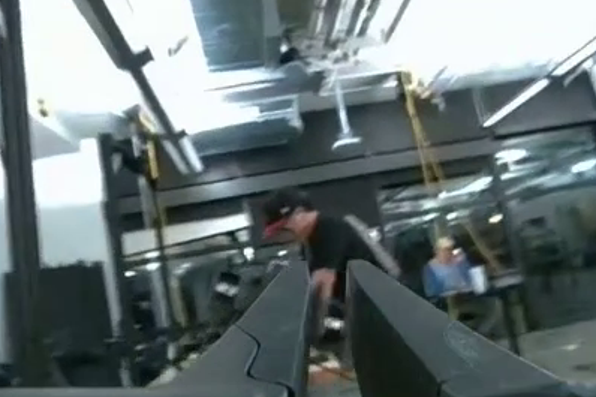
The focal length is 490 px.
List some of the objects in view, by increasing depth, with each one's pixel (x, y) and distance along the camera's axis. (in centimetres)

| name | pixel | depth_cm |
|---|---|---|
| black ceiling camera | [289, 53] | 392.4 |
| wooden desk | [502, 288] | 419.7 |
| yellow hanging cable | [432, 170] | 532.1 |

